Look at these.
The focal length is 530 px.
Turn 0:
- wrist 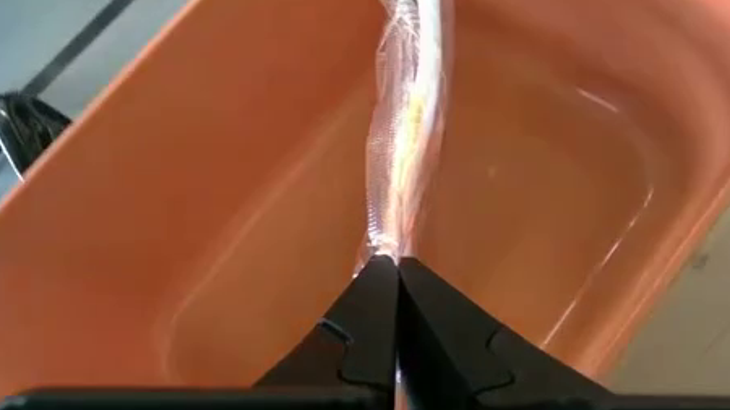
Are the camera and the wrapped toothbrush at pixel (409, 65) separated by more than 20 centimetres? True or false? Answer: False.
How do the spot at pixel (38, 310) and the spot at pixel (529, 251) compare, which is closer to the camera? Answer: The spot at pixel (38, 310).
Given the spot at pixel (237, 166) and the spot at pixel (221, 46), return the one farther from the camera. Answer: The spot at pixel (237, 166).
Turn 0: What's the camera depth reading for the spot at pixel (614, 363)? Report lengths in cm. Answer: 15.8 centimetres.
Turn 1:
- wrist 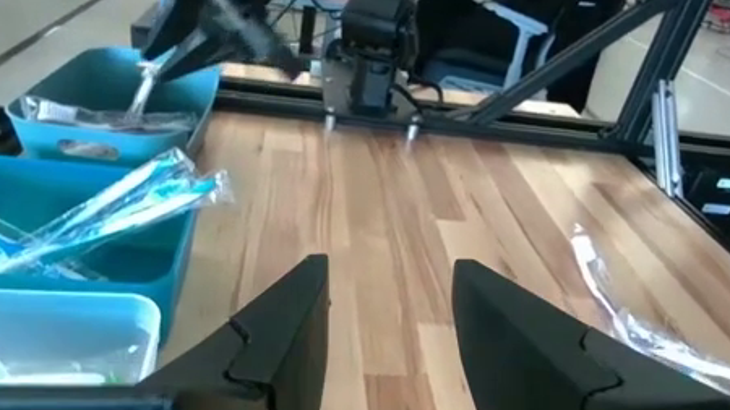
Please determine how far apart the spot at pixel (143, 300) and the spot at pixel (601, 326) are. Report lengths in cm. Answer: 34.5 centimetres.
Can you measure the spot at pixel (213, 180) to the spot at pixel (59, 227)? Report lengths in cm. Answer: 10.6 centimetres.
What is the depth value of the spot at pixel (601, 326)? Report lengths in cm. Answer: 42.7 centimetres.
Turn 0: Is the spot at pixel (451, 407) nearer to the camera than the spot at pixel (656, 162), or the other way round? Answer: The spot at pixel (451, 407).
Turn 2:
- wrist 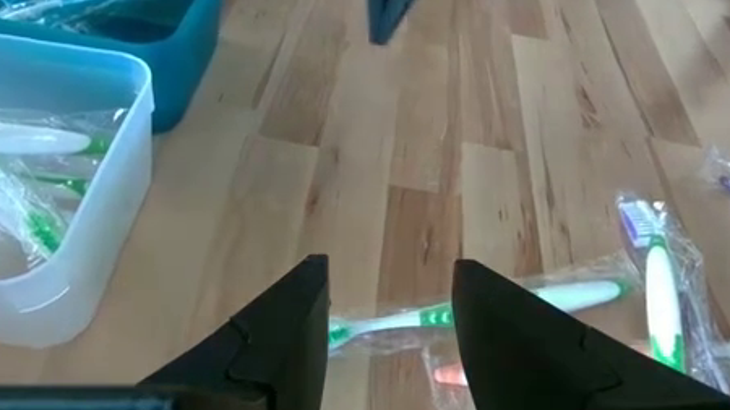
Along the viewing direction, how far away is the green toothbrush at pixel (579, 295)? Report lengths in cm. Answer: 27.6 centimetres.
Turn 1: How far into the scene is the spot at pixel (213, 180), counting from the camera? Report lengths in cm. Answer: 36.8 centimetres.
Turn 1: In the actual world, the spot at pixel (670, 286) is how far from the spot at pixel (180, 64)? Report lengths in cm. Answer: 48.1 centimetres.
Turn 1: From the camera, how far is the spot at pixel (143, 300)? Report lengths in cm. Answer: 27.9 centimetres.
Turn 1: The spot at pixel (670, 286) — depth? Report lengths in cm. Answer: 49.3 centimetres.
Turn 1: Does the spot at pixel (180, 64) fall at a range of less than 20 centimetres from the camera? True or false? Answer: False.
